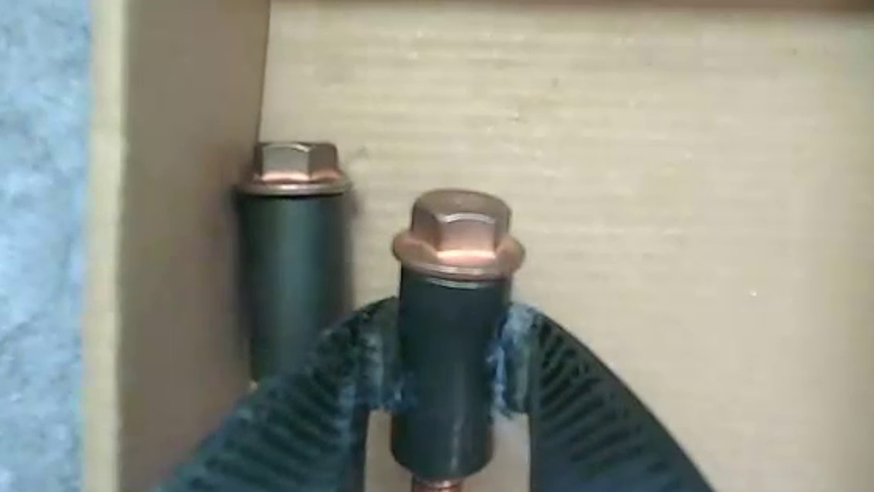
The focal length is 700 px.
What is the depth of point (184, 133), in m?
0.107
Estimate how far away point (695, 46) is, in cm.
14.4
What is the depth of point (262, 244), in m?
0.125
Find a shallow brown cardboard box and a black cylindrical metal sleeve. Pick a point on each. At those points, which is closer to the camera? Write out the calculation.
Shallow brown cardboard box: at (707, 108), depth ≈ 14.4 cm
Black cylindrical metal sleeve: at (450, 320), depth ≈ 11.1 cm
Comparison: 11.1 < 14.4
Answer: black cylindrical metal sleeve
